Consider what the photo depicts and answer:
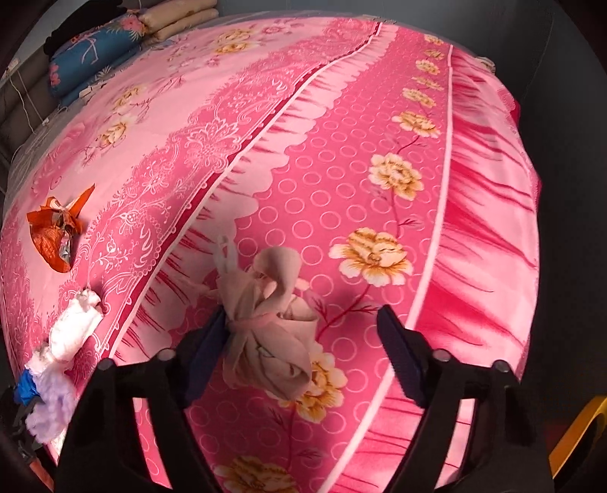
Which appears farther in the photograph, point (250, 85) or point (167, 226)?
point (250, 85)

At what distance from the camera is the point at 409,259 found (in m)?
0.152

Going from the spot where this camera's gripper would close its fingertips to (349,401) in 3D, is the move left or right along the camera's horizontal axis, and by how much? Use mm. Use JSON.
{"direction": "right", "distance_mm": 25}

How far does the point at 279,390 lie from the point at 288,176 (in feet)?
0.521

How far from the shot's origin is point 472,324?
5.04 inches

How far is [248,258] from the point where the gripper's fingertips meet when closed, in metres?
0.059

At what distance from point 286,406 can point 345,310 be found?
0.234 feet

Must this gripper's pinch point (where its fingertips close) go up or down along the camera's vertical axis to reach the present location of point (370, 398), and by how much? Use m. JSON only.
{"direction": "down", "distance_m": 0.055}

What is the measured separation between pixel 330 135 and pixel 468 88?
32.5 centimetres

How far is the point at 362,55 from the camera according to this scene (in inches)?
12.22

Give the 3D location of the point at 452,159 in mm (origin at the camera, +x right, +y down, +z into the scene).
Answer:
(151, -89, 194)

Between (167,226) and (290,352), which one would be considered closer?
(290,352)

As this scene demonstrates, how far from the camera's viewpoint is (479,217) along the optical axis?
0.165m

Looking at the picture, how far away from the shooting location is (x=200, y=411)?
111mm

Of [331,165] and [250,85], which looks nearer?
[331,165]

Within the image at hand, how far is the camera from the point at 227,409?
114 millimetres

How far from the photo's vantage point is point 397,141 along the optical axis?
0.669 ft

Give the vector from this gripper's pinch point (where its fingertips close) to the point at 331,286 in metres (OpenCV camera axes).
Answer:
(0.016, -0.010, 0.019)

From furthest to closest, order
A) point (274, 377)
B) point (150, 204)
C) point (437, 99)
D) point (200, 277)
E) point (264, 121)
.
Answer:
point (437, 99), point (264, 121), point (150, 204), point (200, 277), point (274, 377)

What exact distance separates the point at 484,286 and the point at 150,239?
279mm

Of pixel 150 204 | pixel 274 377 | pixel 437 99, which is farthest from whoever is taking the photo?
pixel 437 99

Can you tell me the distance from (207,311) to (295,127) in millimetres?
189

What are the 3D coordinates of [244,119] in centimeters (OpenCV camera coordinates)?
(-6.9, -14.3, 23.0)

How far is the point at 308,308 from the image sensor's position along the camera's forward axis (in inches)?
5.53

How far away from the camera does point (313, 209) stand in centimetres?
17.4

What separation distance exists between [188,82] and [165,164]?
0.231m

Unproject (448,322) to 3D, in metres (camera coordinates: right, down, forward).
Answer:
(0.097, 0.052, 0.131)
